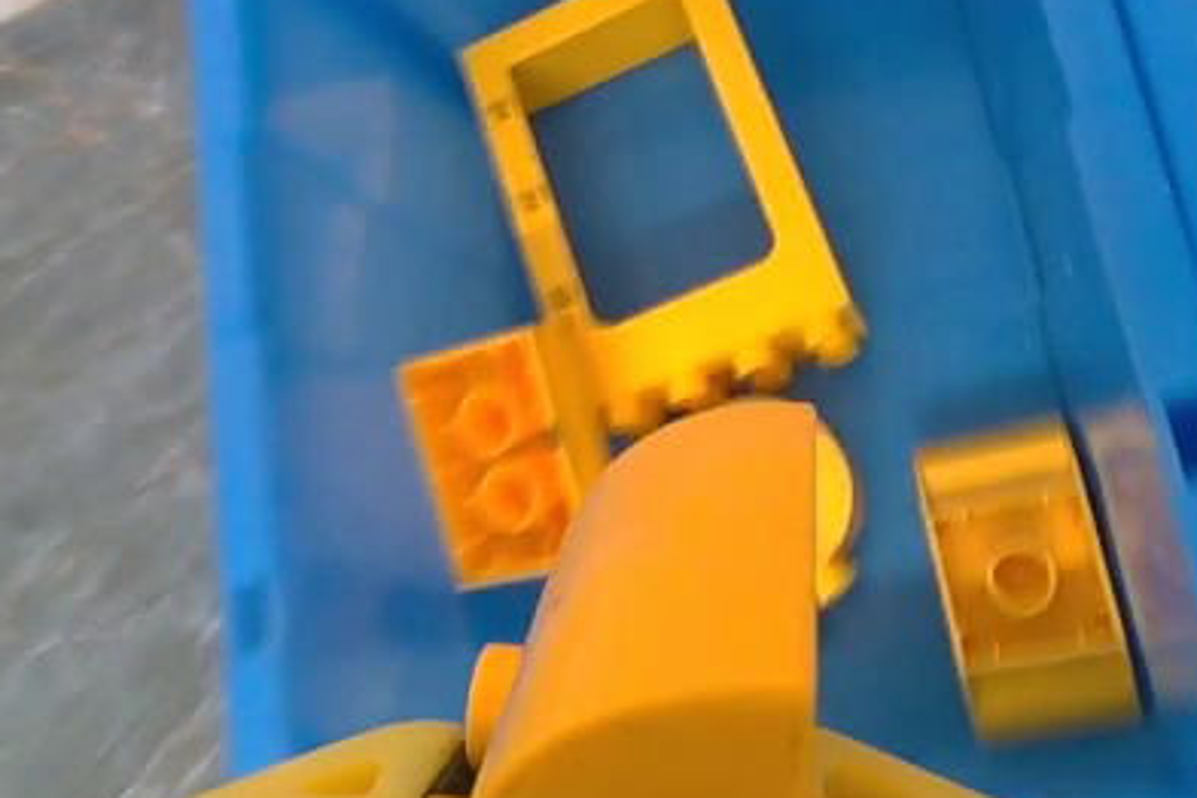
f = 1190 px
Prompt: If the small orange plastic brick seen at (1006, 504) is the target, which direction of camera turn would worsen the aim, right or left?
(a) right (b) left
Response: b

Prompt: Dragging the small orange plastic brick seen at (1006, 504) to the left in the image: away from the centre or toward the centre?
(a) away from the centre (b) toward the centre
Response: b

